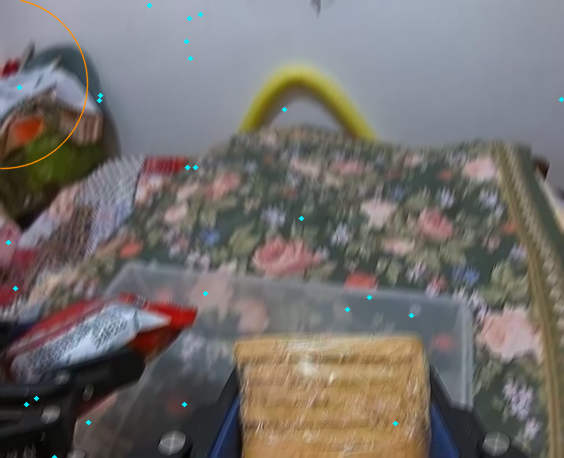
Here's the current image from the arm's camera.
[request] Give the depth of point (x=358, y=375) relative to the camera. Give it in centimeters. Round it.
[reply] The camera's distance to point (x=358, y=375) comes out to 9 centimeters.
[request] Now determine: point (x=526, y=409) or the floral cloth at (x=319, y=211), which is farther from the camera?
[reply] Of point (x=526, y=409) and the floral cloth at (x=319, y=211), the more remote from the camera is the floral cloth at (x=319, y=211).
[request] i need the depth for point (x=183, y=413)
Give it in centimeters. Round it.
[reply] From where the picture was taken, point (x=183, y=413) is about 22 centimeters away.
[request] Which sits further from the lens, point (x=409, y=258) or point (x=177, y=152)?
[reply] Out of point (x=177, y=152) and point (x=409, y=258), the one further from the camera is point (x=177, y=152).
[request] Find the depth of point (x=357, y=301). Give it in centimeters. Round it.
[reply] Looking through the camera, point (x=357, y=301) is about 21 centimeters away.
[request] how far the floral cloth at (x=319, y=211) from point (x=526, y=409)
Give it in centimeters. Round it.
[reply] Taking depth into account, the floral cloth at (x=319, y=211) and point (x=526, y=409) are 28 centimeters apart.
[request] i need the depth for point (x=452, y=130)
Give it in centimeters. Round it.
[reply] Point (x=452, y=130) is at a depth of 123 centimeters.
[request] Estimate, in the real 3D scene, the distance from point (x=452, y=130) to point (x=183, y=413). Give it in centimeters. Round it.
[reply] The vector from point (x=452, y=130) to point (x=183, y=413) has a length of 136 centimeters.
